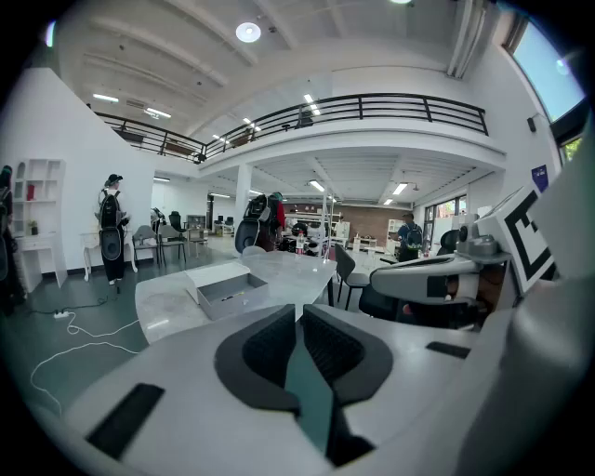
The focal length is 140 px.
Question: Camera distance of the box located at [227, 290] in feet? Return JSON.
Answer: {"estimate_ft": 1.7}

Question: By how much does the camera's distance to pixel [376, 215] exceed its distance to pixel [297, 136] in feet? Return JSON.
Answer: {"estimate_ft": 10.5}

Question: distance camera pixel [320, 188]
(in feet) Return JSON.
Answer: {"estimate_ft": 14.4}

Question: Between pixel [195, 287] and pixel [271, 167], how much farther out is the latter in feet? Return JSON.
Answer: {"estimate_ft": 11.4}

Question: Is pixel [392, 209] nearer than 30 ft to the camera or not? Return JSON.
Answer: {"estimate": true}

